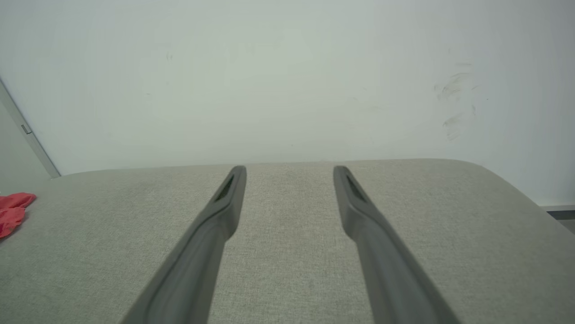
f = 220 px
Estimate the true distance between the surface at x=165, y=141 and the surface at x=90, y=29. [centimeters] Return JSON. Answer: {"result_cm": 36.4}
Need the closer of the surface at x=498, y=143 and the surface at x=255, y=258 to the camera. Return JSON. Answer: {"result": "surface at x=255, y=258"}
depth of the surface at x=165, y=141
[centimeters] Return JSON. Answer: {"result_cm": 71.2}
